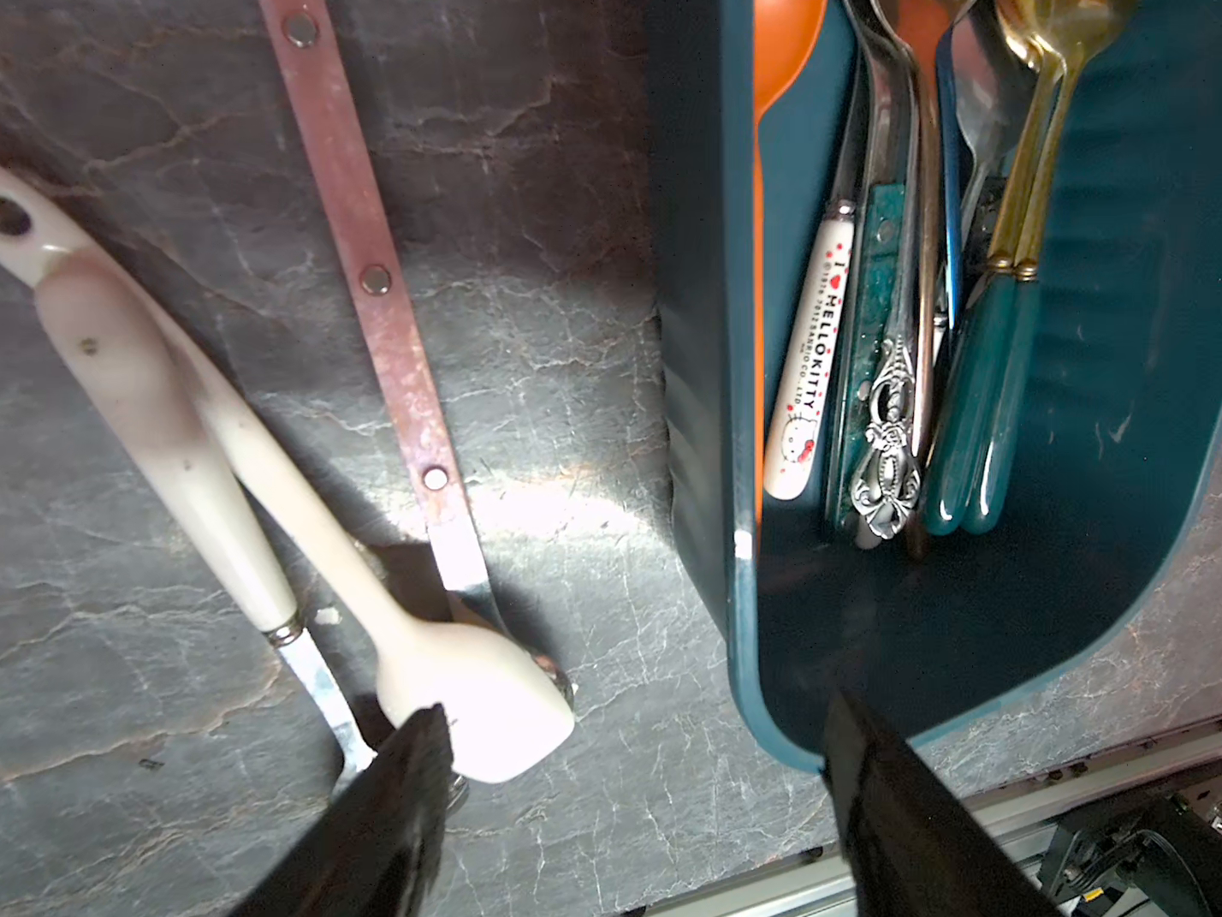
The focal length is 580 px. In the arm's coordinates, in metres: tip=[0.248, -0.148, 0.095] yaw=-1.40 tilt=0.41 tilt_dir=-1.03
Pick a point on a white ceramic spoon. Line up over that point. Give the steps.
White ceramic spoon: at (457, 664)
Spot straight below the gripper: (535, 501)
Offset right in the image ~ -0.027 m
Offset up in the image ~ -0.027 m
Image right, in the arm's axes = (cos(yaw), sin(yaw)) = (cos(-1.40), sin(-1.40)) = (0.170, -0.985)
Image up, in the arm's axes = (-sin(yaw), cos(yaw)) = (0.985, 0.170)
Move = offset right * image right + offset up * image up = -0.027 * (0.170, -0.985) + (-0.027) * (0.985, 0.170) = (-0.031, 0.022) m
Target = tip + move = (0.248, -0.148) + (-0.031, 0.022) = (0.217, -0.126) m
Length of the move = sqrt((-0.031)**2 + 0.022**2) = 0.038 m
Lined up to begin with (within 0.02 m)? 0.038 >= 0.02, so no
